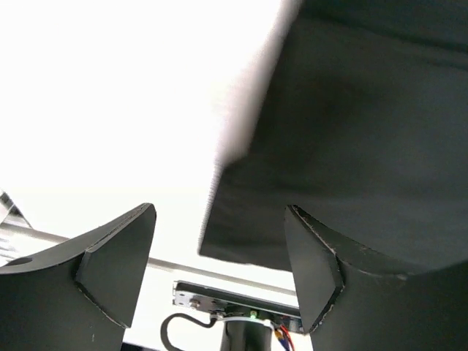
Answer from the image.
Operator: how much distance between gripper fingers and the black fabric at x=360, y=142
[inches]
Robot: approximately 3.1 inches
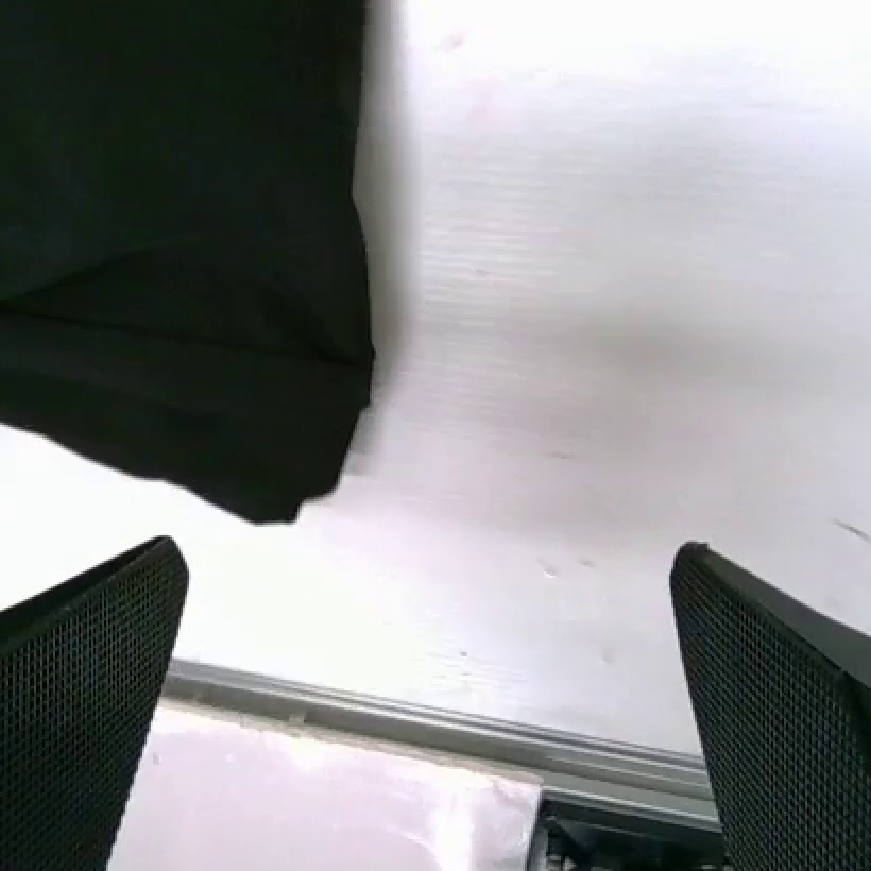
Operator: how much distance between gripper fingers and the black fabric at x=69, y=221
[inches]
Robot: approximately 8.6 inches
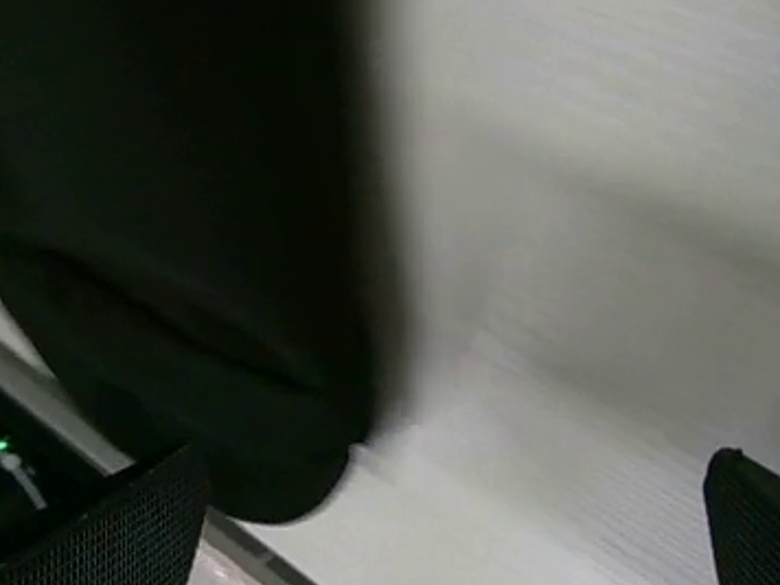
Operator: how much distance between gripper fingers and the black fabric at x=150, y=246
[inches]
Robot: approximately 4.2 inches
